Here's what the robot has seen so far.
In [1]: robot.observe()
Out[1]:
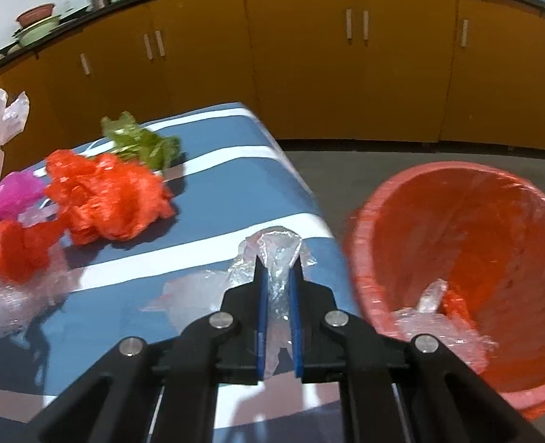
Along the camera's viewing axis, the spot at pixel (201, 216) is 273mm out.
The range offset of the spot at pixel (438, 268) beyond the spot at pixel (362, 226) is 133mm.
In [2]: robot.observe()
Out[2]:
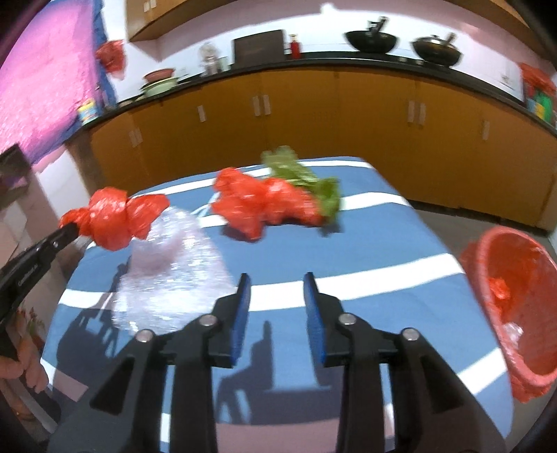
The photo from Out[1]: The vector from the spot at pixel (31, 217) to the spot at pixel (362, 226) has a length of 352mm.
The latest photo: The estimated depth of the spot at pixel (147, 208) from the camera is 174mm.
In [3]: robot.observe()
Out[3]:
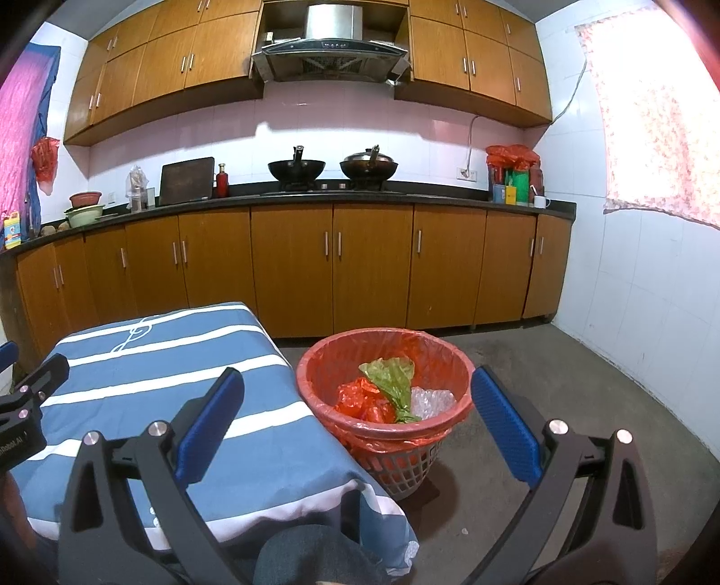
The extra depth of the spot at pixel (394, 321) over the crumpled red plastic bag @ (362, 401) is 1012mm.
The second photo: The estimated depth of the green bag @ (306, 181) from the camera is 288mm.
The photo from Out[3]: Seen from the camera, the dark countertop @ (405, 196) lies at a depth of 1203mm.
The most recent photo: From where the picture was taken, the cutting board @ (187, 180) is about 1457mm away.
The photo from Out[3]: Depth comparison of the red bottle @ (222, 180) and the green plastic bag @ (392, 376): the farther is the red bottle.
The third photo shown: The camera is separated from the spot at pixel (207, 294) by 1225mm.
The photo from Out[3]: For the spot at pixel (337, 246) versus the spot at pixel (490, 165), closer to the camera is the spot at pixel (337, 246).
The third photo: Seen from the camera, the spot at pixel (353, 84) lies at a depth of 1461mm.
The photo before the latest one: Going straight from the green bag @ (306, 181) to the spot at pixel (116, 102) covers 1847mm.
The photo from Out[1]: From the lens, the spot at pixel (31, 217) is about 250mm away.
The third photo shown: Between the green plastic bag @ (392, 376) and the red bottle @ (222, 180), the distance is 1631mm.
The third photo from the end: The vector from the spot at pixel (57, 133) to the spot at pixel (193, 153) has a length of 1432mm.
